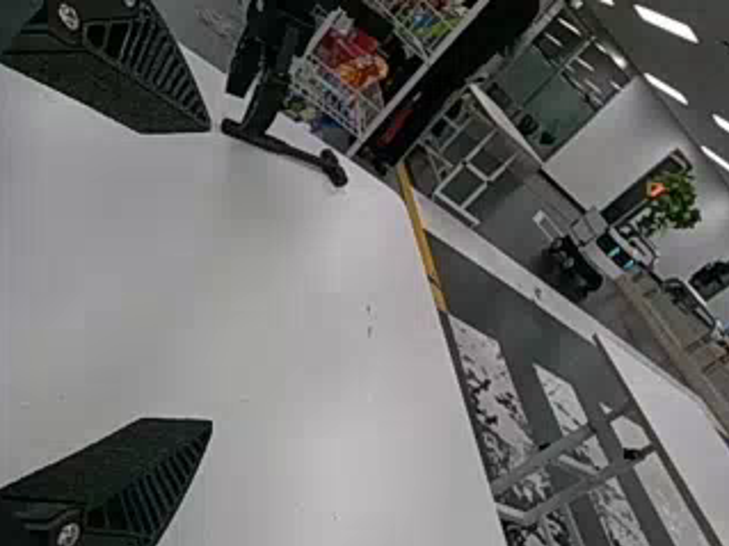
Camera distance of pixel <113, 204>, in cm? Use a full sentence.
Measured from the camera, pixel <113, 204> is 43.3 centimeters away.

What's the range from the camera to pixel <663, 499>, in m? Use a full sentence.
The distance from the camera to pixel <663, 499> is 2.825 meters.

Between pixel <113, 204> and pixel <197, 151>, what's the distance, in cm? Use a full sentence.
The segment joining pixel <113, 204> and pixel <197, 151> has a length of 16.8 centimeters.

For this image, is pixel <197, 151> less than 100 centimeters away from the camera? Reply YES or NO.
YES

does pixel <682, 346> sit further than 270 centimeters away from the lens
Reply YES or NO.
YES

